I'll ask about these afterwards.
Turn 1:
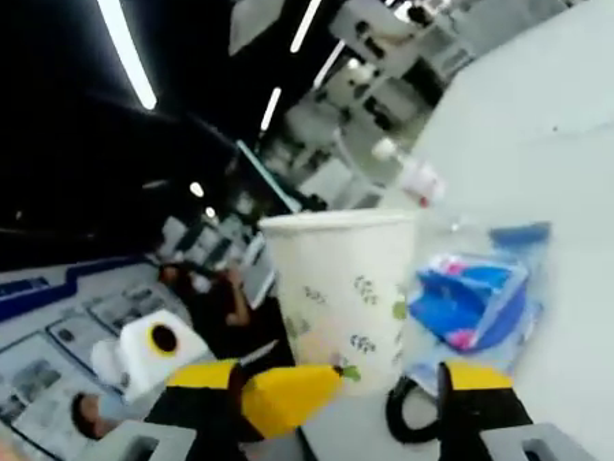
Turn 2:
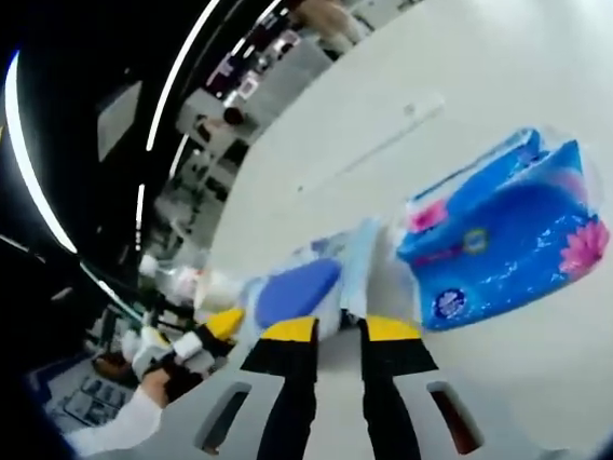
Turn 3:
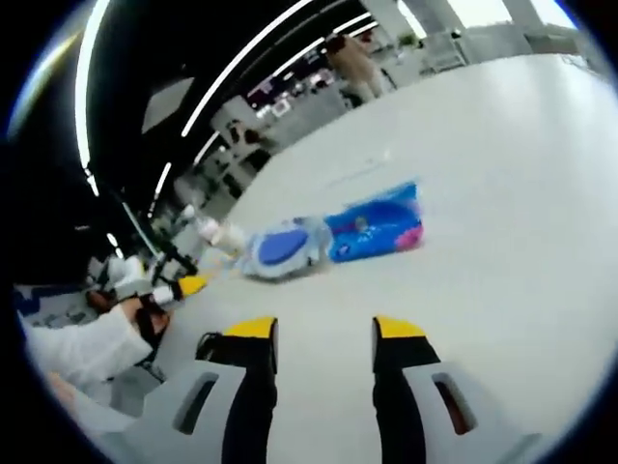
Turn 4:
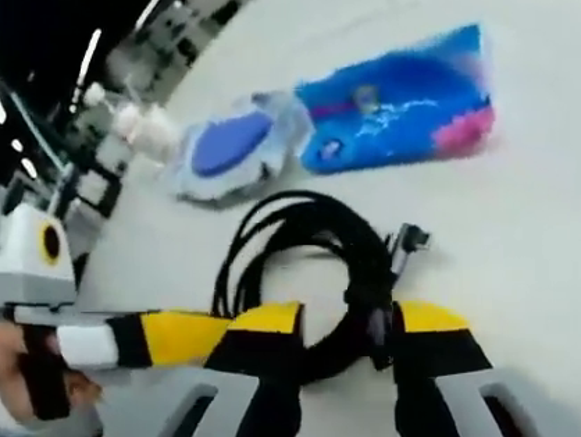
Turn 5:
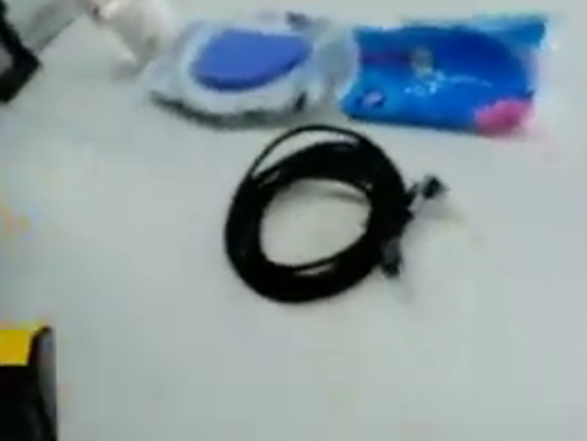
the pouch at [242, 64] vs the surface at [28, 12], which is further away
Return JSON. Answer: {"estimate": "surface at [28, 12]"}
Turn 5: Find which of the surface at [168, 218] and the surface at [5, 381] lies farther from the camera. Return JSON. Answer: {"estimate": "surface at [168, 218]"}
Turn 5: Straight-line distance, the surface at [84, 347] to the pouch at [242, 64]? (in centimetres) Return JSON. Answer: {"estimate_cm": 25}
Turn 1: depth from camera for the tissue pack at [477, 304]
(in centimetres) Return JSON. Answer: {"estimate_cm": 24}
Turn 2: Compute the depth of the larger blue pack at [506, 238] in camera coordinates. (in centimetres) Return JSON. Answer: {"estimate_cm": 9}
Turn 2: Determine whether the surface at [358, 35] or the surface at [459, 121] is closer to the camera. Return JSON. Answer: {"estimate": "surface at [459, 121]"}
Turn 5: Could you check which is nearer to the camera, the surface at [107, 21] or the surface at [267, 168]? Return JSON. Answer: {"estimate": "surface at [267, 168]"}
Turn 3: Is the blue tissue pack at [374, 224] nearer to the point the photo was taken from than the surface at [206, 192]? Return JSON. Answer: {"estimate": true}
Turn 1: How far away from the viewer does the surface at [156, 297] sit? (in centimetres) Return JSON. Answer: {"estimate_cm": 353}
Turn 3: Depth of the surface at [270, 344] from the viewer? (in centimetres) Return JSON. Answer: {"estimate_cm": 7}
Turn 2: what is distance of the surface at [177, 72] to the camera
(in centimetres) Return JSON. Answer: {"estimate_cm": 313}
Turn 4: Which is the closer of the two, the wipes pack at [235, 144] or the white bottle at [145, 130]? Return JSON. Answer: {"estimate": "wipes pack"}
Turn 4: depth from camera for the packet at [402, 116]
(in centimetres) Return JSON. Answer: {"estimate_cm": 16}
